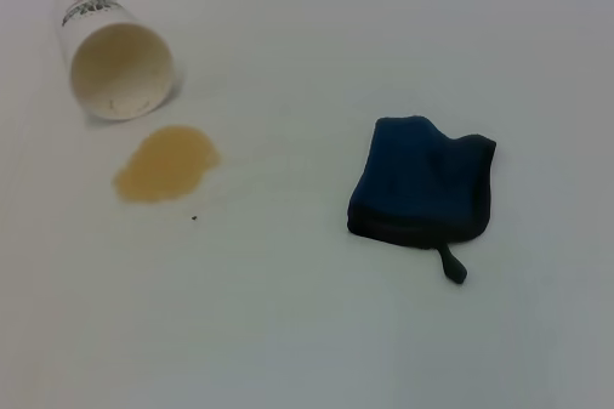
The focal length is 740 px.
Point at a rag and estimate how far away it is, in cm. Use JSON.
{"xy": [422, 181], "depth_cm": 58.9}
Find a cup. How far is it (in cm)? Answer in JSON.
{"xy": [119, 60], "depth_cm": 62.1}
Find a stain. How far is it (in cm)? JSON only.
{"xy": [165, 163], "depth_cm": 62.0}
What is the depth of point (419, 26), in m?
0.707
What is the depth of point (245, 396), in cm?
50.8
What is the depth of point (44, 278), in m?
0.561
